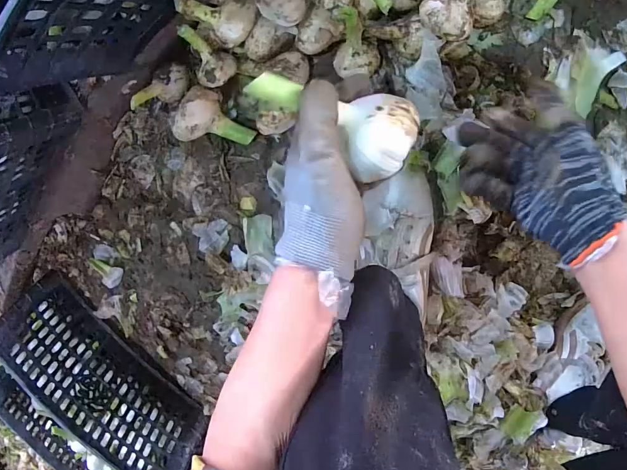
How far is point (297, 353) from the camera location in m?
0.243

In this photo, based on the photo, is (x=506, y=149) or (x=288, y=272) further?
(x=506, y=149)

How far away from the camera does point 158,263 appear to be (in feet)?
1.981

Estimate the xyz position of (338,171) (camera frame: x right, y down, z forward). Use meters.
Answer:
(0.015, -0.040, 0.240)

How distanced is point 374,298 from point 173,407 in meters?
0.560

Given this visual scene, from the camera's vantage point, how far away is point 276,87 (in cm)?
24.1

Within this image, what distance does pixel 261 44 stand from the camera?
392 millimetres

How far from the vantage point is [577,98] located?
13.12 inches

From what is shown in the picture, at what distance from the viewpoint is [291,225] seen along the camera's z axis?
10.05 inches

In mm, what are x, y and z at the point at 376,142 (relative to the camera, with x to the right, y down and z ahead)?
(41, -63, 258)

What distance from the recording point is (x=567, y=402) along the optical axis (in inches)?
15.61

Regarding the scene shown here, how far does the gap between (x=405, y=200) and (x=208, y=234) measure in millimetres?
288

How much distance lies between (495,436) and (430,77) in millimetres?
467

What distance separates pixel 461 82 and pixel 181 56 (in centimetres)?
35.6

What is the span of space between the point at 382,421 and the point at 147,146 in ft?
1.658

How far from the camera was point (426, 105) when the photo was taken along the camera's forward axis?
39.4cm

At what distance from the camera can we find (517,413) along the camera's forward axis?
1.324 ft

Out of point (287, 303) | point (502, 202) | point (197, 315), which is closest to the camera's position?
point (287, 303)

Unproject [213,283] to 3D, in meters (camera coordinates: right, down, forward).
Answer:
(-0.159, 0.070, 0.587)

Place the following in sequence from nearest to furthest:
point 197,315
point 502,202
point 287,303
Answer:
point 287,303 < point 502,202 < point 197,315

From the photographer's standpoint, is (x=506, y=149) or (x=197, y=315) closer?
(x=506, y=149)

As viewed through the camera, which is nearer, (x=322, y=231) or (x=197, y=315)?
(x=322, y=231)

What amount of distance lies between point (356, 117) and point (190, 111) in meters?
0.261
